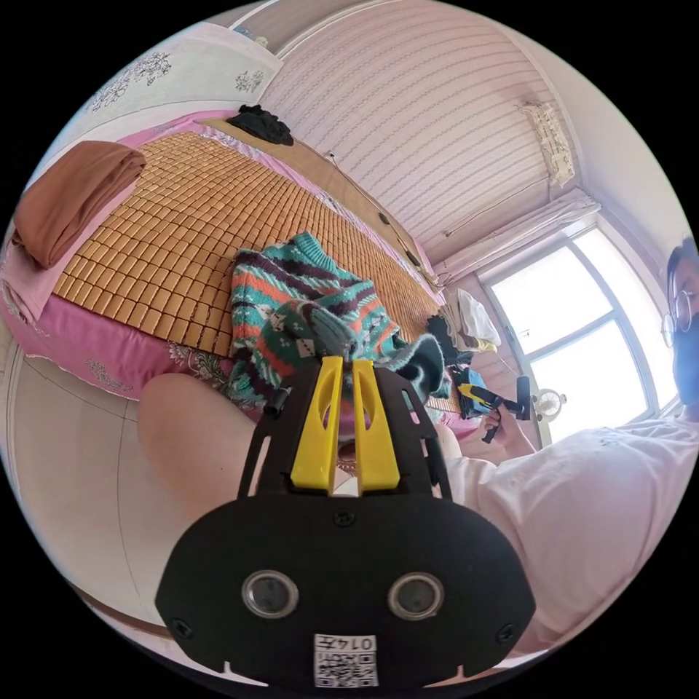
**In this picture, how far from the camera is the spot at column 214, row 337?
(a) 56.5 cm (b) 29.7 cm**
(b) 29.7 cm

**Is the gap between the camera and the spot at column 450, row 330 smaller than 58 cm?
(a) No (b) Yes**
(a) No

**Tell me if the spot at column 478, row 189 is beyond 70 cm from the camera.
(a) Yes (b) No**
(a) Yes

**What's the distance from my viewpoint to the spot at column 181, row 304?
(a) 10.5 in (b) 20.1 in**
(a) 10.5 in

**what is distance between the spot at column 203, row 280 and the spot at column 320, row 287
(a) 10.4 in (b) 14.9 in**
(a) 10.4 in

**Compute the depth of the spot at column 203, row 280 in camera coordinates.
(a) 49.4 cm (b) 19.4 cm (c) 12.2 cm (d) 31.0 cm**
(d) 31.0 cm

